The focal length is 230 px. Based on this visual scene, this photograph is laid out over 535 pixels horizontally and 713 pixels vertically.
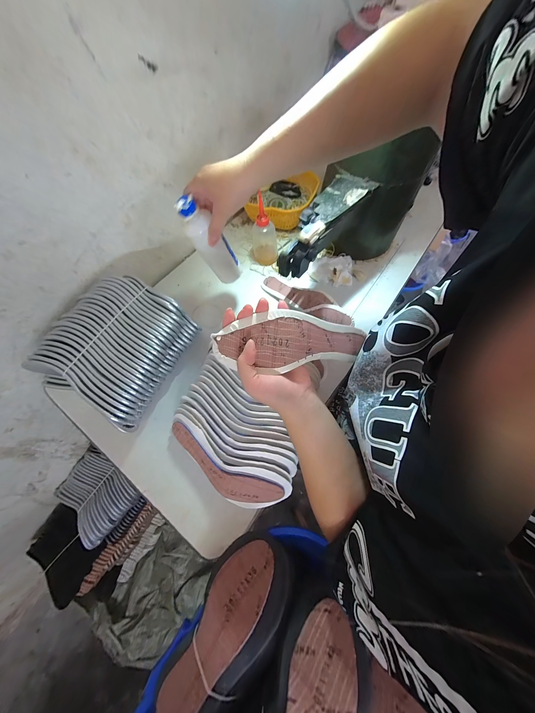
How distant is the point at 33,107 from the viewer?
0.295 m

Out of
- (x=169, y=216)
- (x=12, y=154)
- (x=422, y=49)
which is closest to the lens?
(x=422, y=49)

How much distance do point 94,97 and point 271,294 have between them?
42.0 cm

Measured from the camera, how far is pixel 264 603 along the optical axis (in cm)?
30.3

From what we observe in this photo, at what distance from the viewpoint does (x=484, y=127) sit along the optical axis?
187mm

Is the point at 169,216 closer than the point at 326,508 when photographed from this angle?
No

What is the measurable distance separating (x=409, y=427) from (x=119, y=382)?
395 mm

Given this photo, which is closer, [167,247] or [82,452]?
[167,247]

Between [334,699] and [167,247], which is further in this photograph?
[167,247]

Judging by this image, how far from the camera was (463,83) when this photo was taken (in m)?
0.198

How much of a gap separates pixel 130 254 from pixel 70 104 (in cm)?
22.5

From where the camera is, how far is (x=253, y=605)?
0.299 meters

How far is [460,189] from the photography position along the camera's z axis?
24.1cm

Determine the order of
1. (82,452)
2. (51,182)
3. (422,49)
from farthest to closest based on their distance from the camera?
(82,452) → (51,182) → (422,49)

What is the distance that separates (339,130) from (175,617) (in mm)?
1398

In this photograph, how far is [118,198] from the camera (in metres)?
0.429

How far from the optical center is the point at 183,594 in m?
0.867

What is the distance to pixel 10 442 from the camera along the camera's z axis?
0.484 metres

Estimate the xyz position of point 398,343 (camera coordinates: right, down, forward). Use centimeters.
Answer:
(14.1, -1.4, 24.3)

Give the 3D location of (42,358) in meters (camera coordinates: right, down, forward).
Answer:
(-0.362, 0.003, 0.362)

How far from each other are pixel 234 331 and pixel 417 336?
19.8 centimetres

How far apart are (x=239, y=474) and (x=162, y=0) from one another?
72.2 cm

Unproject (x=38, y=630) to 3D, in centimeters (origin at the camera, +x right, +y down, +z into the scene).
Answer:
(-80.0, 95.9, 78.9)
